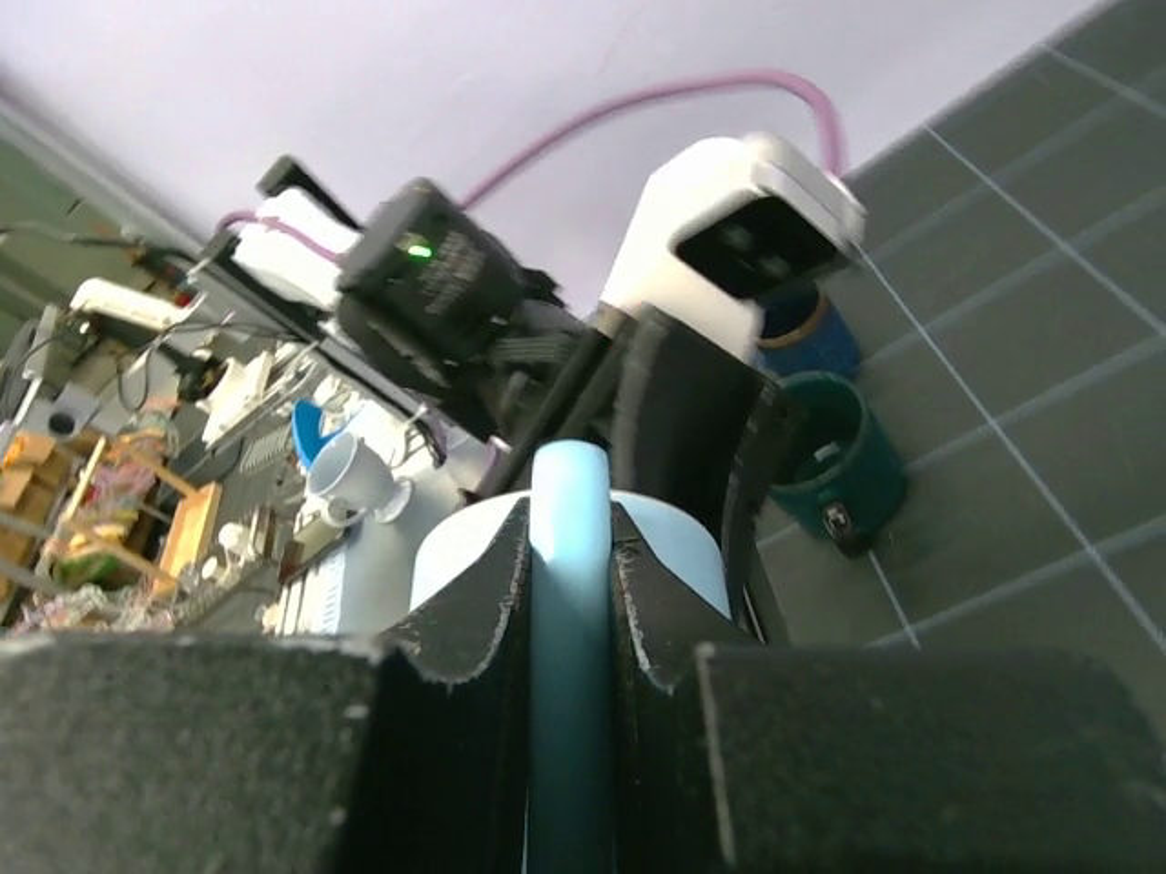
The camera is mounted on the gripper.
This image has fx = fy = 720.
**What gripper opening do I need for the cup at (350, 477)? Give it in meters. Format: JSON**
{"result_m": 0.116}

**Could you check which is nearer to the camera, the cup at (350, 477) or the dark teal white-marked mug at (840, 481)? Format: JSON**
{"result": "dark teal white-marked mug"}

